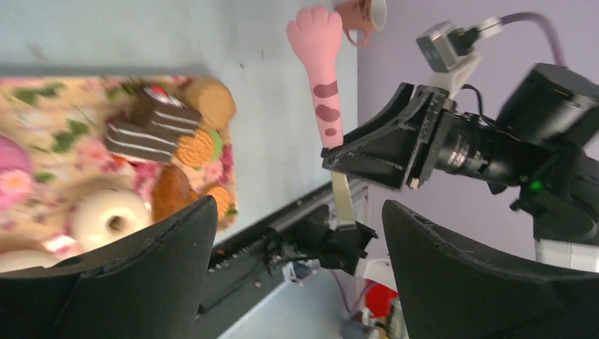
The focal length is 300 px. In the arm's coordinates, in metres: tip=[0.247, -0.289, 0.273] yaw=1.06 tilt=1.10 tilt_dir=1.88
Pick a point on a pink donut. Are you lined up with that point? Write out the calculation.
Pink donut: at (15, 159)
Going straight down, the gripper lands at: (92, 160)
Gap right in the image: about -0.060 m
Gap up in the image: about 0.011 m
Image right, in the arm's axes = (cos(yaw), sin(yaw)) = (cos(1.06), sin(1.06)) = (0.489, 0.872)
Image up, in the arm's axes = (-sin(yaw), cos(yaw)) = (-0.872, 0.489)
Move = gap right * image right + gap up * image up = -0.060 * (0.489, 0.872) + 0.011 * (-0.872, 0.489) = (-0.039, -0.047) m
New position = tip + move = (0.247, -0.289) + (-0.039, -0.047) = (0.208, -0.336) m
Length of the move = sqrt((-0.039)^2 + (-0.047)^2) = 0.061 m
Lined up (within 0.02 m)? 0.061 >= 0.02, so no
